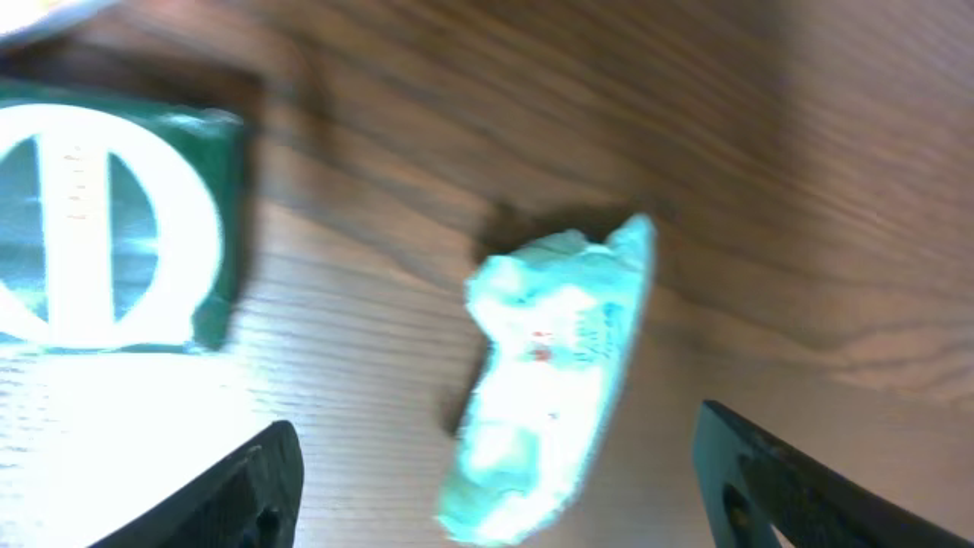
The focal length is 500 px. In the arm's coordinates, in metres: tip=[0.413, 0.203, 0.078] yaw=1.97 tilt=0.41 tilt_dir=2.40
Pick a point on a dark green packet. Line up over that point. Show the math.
Dark green packet: pixel (124, 168)
Going straight down, the gripper lands at: (395, 313)
Offset right in the picture ~ -0.065 m
Offset up in the picture ~ 0.052 m
Picture right, in the arm's axes = (cos(yaw), sin(yaw)) = (cos(1.97), sin(1.97)) = (-0.389, 0.921)
Picture up, in the arm's axes = (-sin(yaw), cos(yaw)) = (-0.921, -0.389)
Move = offset right * picture right + offset up * picture up = -0.065 * (-0.389, 0.921) + 0.052 * (-0.921, -0.389) = (-0.023, -0.080) m
New position = tip + move = (0.413, 0.203) + (-0.023, -0.080) = (0.390, 0.123) m
Distance to move = sqrt((-0.023)**2 + (-0.080)**2) = 0.083 m
Lined up before the move (within 0.02 m)? 0.083 >= 0.02, so no
